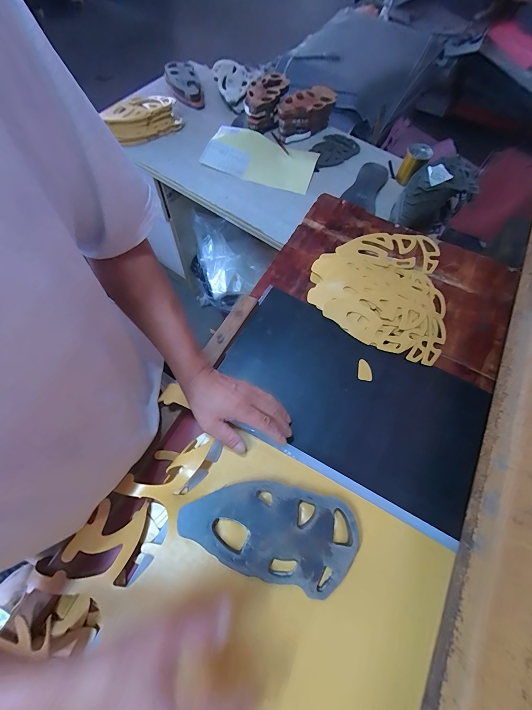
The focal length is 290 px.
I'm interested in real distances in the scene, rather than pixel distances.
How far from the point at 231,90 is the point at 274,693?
1.547 meters

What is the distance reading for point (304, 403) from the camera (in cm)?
51.6

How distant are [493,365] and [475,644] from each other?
0.426m

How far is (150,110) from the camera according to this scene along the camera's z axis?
37.80 inches

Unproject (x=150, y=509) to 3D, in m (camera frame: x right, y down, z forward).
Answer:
(-0.168, 0.225, 0.427)

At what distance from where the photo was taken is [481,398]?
0.508 metres

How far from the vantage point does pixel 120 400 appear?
35.2 cm

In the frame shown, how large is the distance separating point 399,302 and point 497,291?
0.728 ft

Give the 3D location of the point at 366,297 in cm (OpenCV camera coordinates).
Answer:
(19.4, -11.1, 56.9)

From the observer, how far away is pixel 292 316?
1.912ft

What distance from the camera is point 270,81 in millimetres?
1035

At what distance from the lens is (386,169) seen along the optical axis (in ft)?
3.143

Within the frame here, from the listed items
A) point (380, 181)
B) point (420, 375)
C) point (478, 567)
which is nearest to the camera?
point (478, 567)

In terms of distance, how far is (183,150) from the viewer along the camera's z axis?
99.1cm

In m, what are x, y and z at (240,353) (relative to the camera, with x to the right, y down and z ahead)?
(-0.047, -0.003, 0.540)

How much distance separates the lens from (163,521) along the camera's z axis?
0.426 metres

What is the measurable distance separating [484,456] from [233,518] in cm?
34.7

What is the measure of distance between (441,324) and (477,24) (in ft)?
7.042

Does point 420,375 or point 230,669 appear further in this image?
point 420,375

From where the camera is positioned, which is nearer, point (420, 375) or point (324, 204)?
point (420, 375)

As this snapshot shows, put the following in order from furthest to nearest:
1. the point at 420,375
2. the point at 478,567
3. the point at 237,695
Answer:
the point at 420,375
the point at 478,567
the point at 237,695

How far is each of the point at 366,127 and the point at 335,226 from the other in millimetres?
1117

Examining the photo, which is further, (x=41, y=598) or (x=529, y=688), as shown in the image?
(x=41, y=598)
